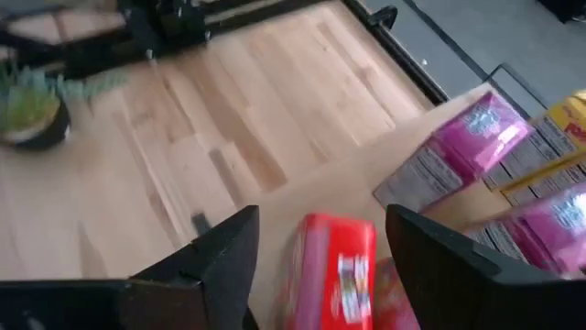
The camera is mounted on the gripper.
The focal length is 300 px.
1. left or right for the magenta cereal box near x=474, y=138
Right.
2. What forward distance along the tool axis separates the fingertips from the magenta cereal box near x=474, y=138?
3.7 inches.
